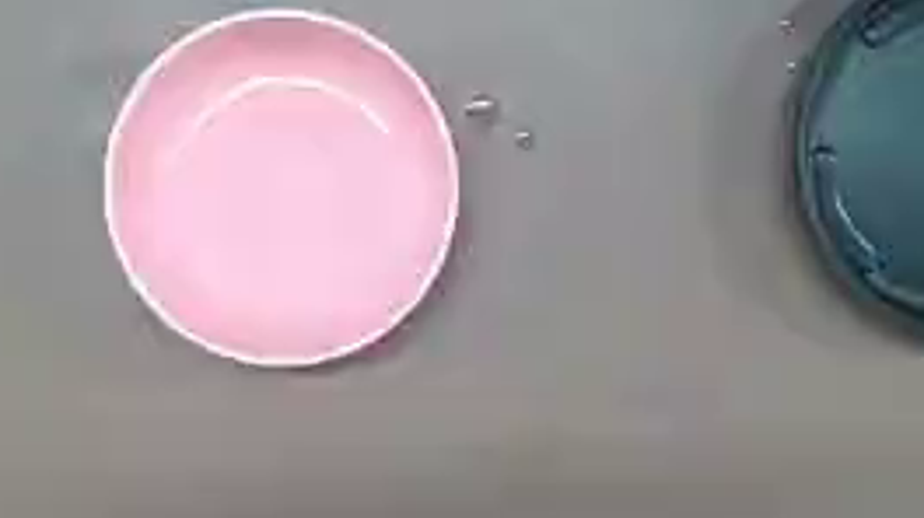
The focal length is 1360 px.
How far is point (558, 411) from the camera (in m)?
0.581
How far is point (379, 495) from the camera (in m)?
0.586
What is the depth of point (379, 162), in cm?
54.9
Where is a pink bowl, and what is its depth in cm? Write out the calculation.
Position in the image: (285, 162)
Endpoints: (281, 12), (281, 365)
Size in pixels = 365 - 12 = 353 px
Real size ≈ 13.6 cm
Distance from the camera = focal length × real size / size in pixels = 1360 × 13.6 / 353 = 52.4 cm
